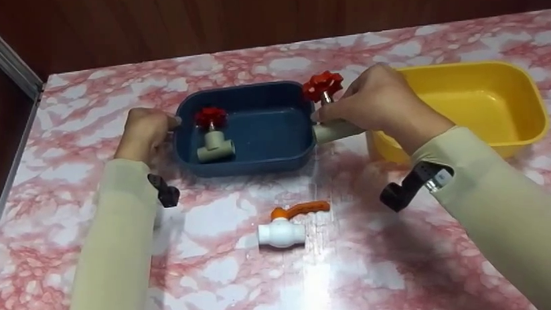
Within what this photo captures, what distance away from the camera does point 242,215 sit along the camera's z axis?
586 millimetres

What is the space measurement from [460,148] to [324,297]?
27.7 centimetres

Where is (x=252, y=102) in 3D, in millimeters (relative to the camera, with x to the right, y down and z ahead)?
(-45, -100, 679)

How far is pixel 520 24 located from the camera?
756mm

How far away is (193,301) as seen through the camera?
516mm

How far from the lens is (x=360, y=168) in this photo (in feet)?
2.016

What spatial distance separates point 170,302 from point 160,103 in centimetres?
40.5

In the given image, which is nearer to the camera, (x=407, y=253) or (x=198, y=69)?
(x=407, y=253)

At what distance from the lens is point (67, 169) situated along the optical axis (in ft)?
2.173

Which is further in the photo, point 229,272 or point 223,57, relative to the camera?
point 223,57

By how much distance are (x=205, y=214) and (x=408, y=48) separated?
0.517 meters

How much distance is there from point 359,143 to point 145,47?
499 millimetres

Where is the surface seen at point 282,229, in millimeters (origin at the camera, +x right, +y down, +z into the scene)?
(10, 113, 529)

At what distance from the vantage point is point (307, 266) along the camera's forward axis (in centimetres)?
53.4

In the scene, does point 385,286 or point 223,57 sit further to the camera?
point 223,57

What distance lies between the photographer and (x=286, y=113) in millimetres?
672

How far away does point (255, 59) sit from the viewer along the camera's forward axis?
2.535ft

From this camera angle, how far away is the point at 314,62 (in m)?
0.753

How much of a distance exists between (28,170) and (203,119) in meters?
0.381

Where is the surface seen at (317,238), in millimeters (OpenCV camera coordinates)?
(65, 131, 555)

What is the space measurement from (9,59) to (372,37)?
783 mm
